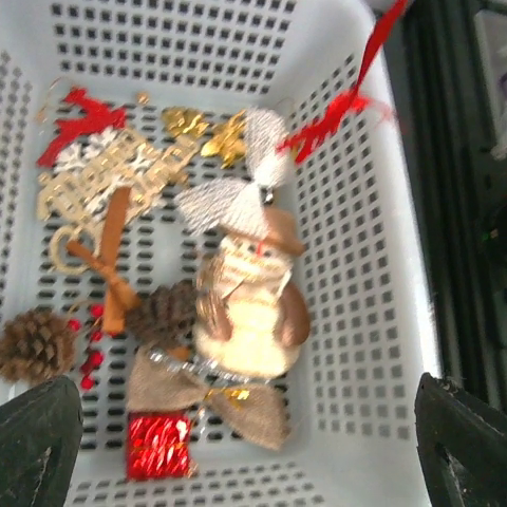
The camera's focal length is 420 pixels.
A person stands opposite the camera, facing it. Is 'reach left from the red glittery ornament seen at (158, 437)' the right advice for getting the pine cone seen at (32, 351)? no
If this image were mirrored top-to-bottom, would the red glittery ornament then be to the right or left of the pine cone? right
